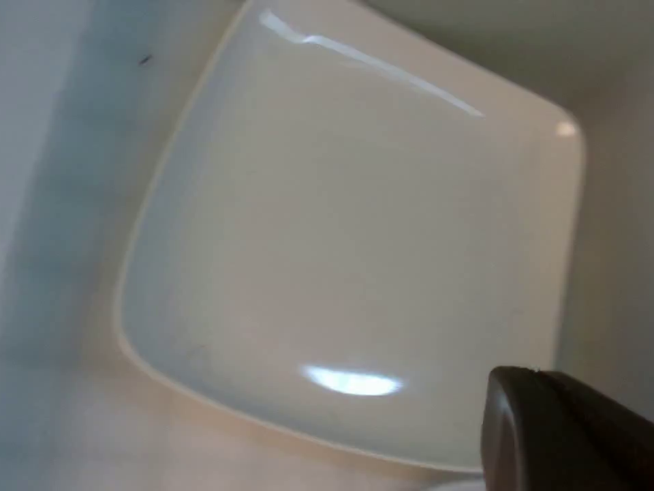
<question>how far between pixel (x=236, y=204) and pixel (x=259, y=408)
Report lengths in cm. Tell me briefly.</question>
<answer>Approximately 10 centimeters.</answer>
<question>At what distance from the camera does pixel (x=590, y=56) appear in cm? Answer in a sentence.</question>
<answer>The camera is 39 centimeters from pixel (x=590, y=56).</answer>
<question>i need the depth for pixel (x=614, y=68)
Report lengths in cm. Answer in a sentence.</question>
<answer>It's 39 centimeters away.</answer>
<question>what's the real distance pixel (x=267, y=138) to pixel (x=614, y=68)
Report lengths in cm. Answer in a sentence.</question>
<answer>It's about 23 centimeters.</answer>
